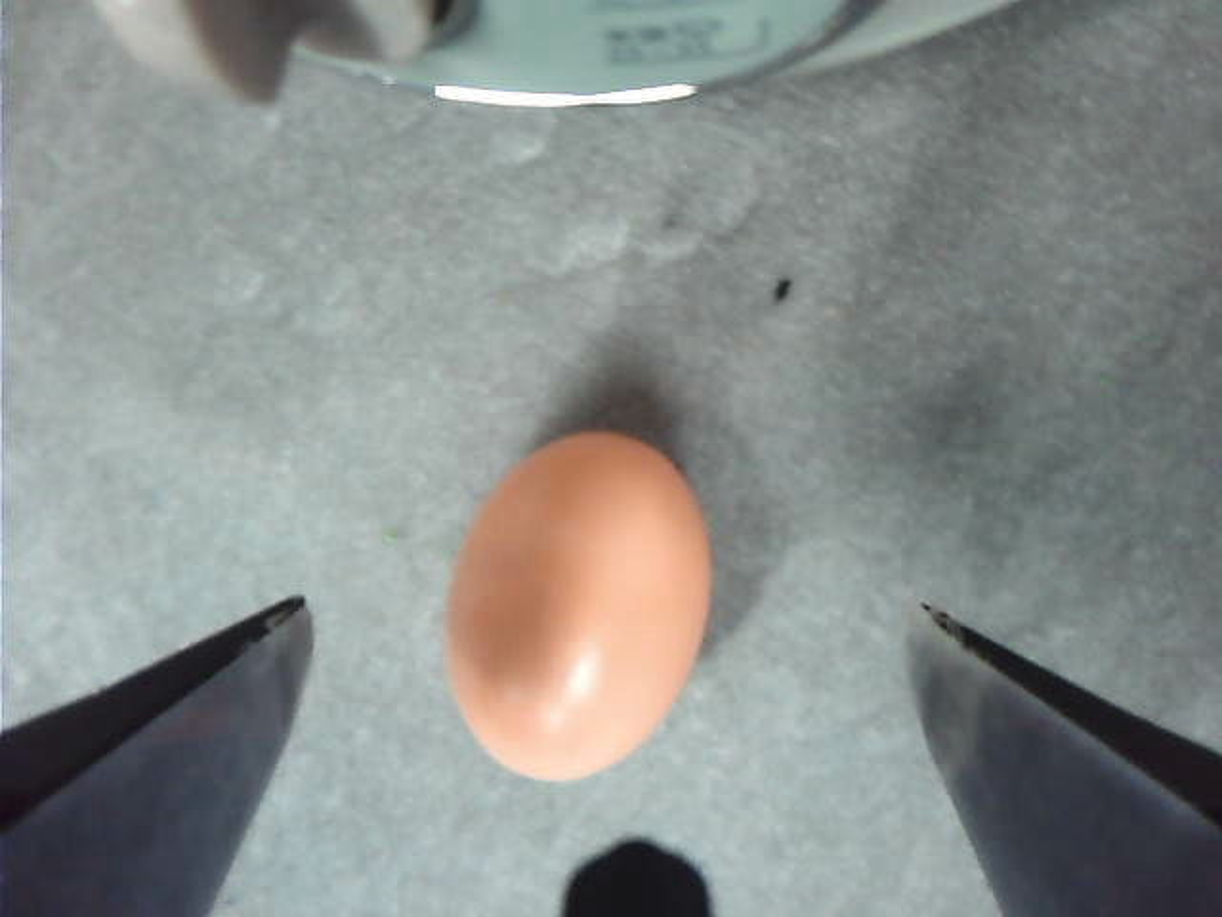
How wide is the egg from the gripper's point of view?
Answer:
41 millimeters
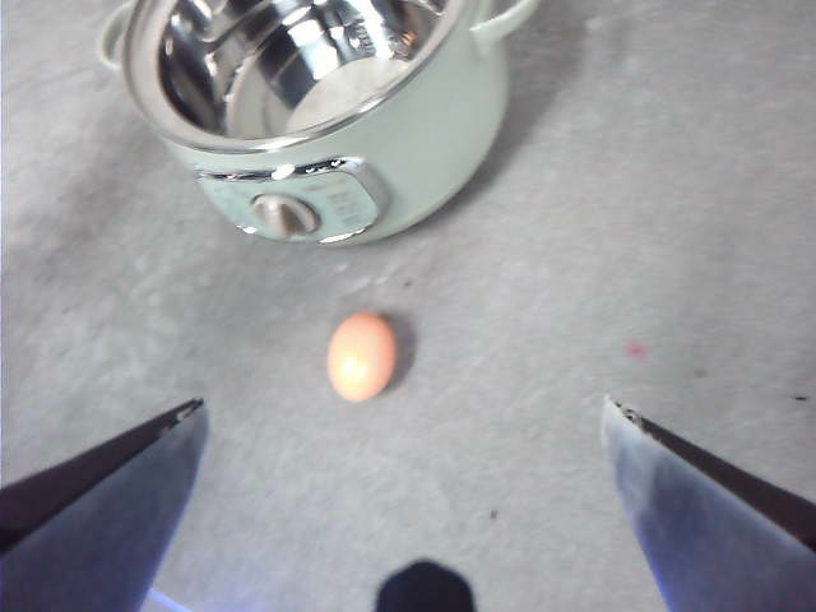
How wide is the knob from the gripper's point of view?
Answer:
39 millimeters
